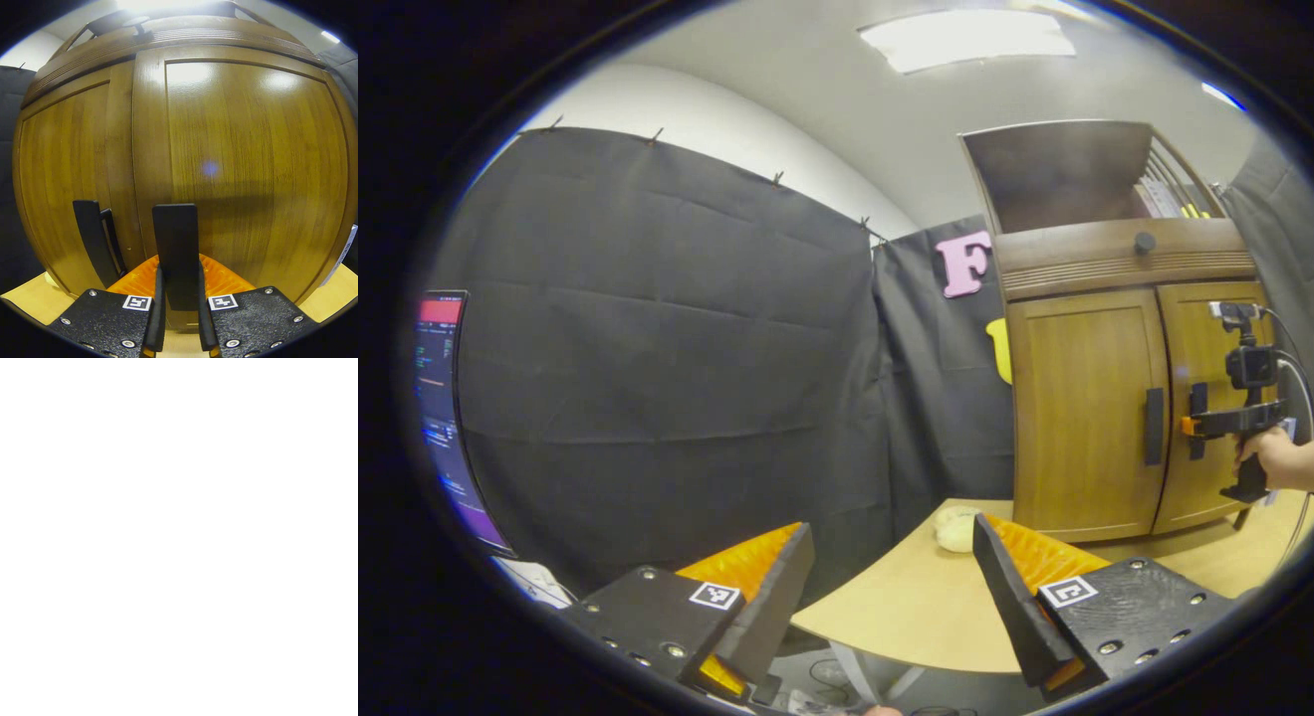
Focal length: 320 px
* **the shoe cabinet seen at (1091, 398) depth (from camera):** 36 cm
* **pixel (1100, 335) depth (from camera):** 36 cm
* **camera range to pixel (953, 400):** 112 cm
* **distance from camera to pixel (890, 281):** 133 cm
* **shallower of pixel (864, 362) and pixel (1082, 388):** Pixel (1082, 388)
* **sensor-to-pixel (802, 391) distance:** 108 cm
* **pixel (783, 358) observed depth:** 105 cm
